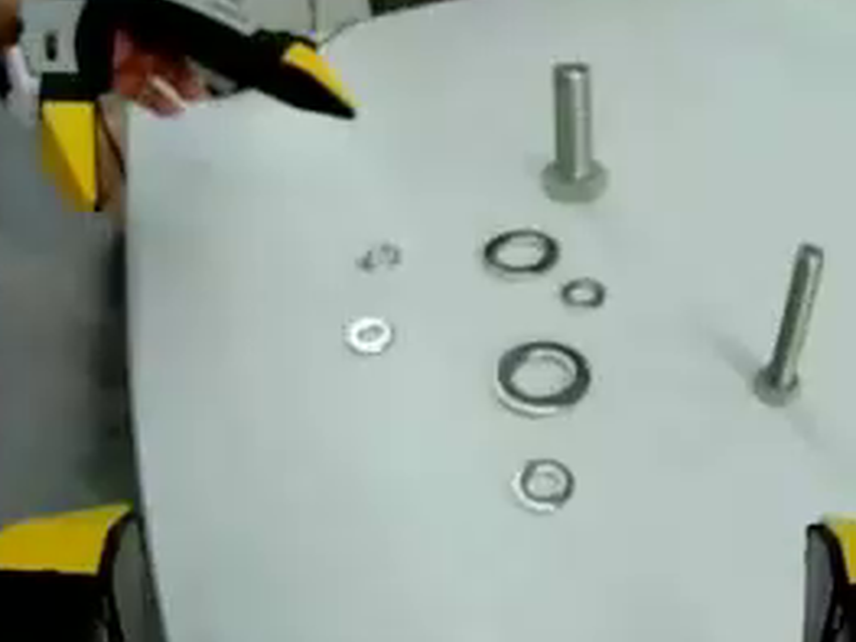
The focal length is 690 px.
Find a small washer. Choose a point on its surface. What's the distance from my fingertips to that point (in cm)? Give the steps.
Where the fingertips would meet: at (465, 543), depth: about 12.5 cm
Small washer: at (538, 405), depth: about 23.6 cm
Forward = object depth - fingertip depth = 23.6 - 12.5 = 11.1 cm
Right of the fingertips: about 2.9 cm
Down from the fingertips: about 0.1 cm
Distance = sqrt(forward^2 + right^2 + down^2) = sqrt(11.1^2 + 2.9^2 + 0.1^2) = 11.5 cm
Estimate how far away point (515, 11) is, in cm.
65.1
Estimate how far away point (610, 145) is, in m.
0.396
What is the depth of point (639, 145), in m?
0.392
